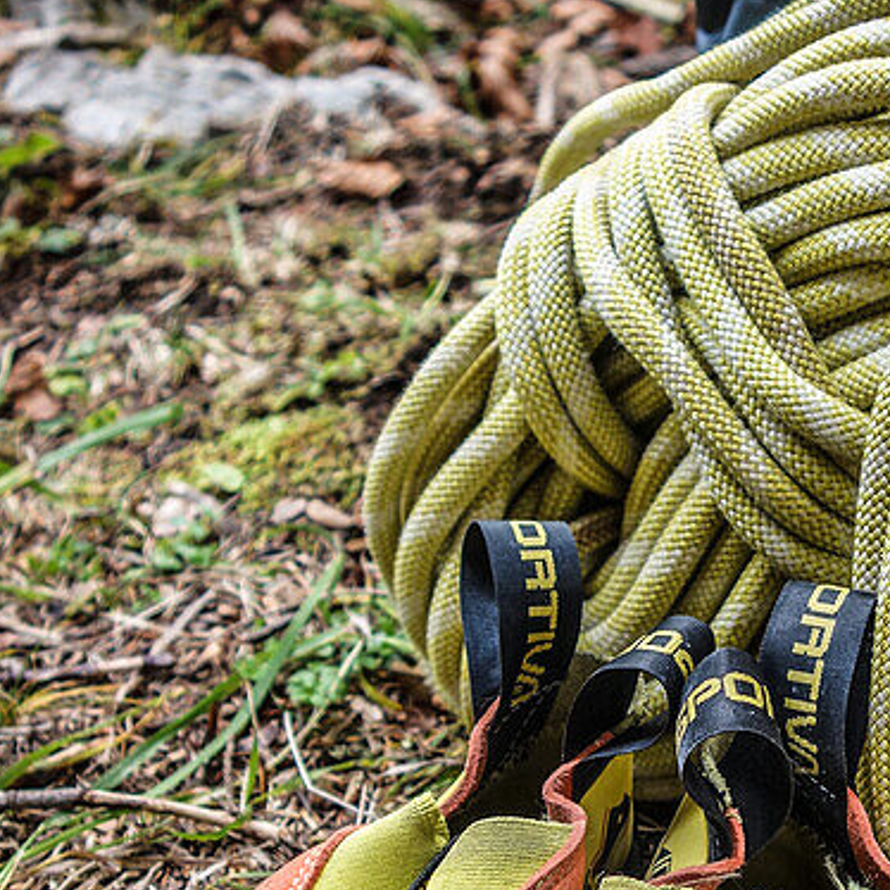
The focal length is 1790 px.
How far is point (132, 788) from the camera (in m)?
0.474
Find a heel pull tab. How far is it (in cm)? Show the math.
Pixel: (517, 627)
Endpoints: (503, 765), (527, 522)
Size in the image = sqrt((527 - 503)**2 + (765 - 522)**2) = 244 px
True size ~ 5.4 cm
Distance from the camera = focal length * true size / size in the image = 1790 * 5.4 / 244 = 39.6 cm
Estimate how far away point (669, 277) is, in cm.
40.7
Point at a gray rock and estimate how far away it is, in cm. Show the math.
Pixel: (193, 96)
Endpoints: (5, 96), (434, 96)
Size in the image = 434 - 5 = 429 px
True size ~ 18.2 cm
Distance from the camera = focal length * true size / size in the image = 1790 * 18.2 / 429 = 75.9 cm
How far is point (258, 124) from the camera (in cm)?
74.8
